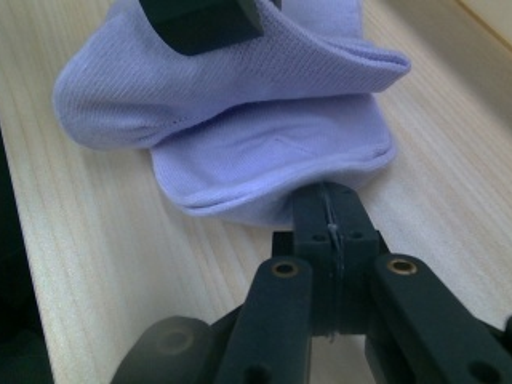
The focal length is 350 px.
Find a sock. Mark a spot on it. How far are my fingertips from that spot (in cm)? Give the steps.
Where the fingertips would meet: at (318, 212), depth ~ 11.2 cm
Sock: at (136, 92), depth ~ 9.5 cm
Ahead = object depth - fingertip depth = 9.5 - 11.2 = -1.7 cm
Right of the fingertips ~ -5.1 cm
Down from the fingertips ~ -3.4 cm
Total distance = sqrt(ahead**2 + right**2 + down**2) = sqrt((-1.7)**2 + (-5.1)**2 + (-3.4)**2) = 6.4 cm
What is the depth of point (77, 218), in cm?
12.2
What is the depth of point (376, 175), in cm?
12.0
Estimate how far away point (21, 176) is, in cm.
13.0
